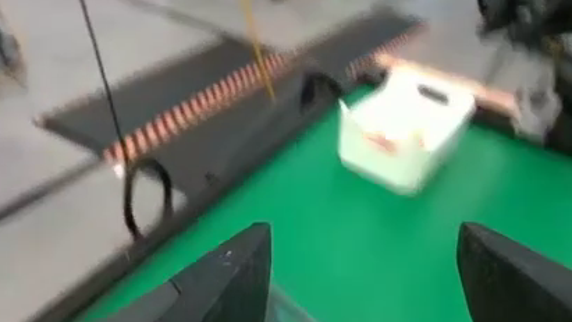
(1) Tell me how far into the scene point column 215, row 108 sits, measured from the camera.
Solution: About 2.32m.
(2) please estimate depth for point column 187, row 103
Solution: About 2.32m.
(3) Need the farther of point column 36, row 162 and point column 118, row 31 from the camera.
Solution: Point column 118, row 31.
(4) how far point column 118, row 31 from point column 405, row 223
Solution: About 2.88m.
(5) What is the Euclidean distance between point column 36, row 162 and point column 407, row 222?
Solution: About 1.78m.
